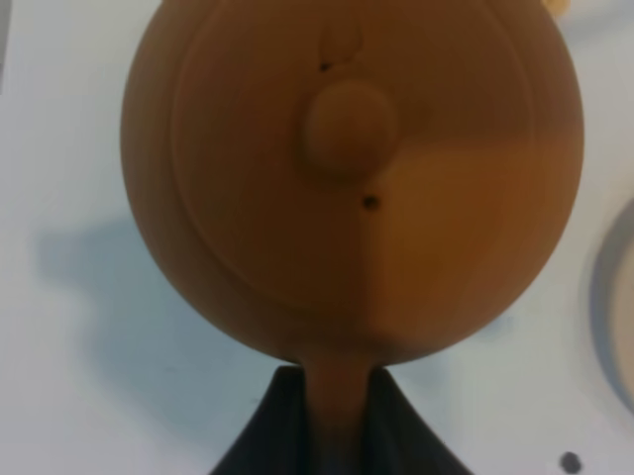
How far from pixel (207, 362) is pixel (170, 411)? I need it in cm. Pixel (170, 411) and pixel (207, 362) sit about 2.9 cm from each other.
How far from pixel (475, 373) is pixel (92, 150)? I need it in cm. Pixel (92, 150) and pixel (475, 373) sit about 18.7 cm from each other.
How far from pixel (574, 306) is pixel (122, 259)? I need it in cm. Pixel (122, 259) and pixel (574, 306) sit about 18.6 cm from each other.
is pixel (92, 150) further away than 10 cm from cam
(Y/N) Y
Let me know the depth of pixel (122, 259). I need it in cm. From the look of it, pixel (122, 259) is 27.0 cm from the camera.
